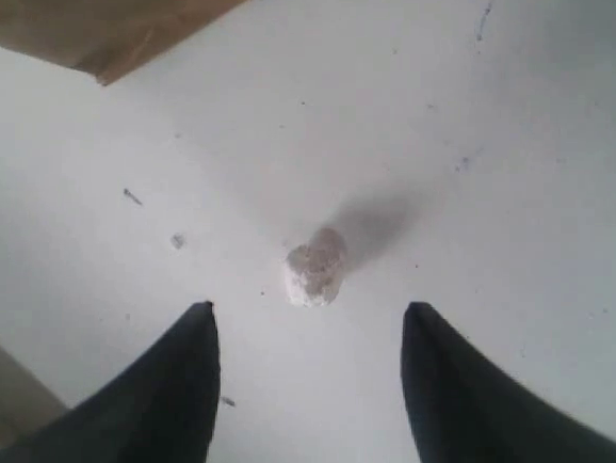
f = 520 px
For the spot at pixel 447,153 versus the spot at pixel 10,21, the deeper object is the spot at pixel 447,153.
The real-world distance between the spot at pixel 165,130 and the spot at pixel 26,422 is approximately 106 mm.
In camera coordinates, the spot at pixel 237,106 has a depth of 163 mm.
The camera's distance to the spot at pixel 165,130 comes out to 166 mm.
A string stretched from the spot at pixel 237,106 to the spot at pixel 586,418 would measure 147 mm.
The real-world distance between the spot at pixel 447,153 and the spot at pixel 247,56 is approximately 69 mm.
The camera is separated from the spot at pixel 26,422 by 176 mm.
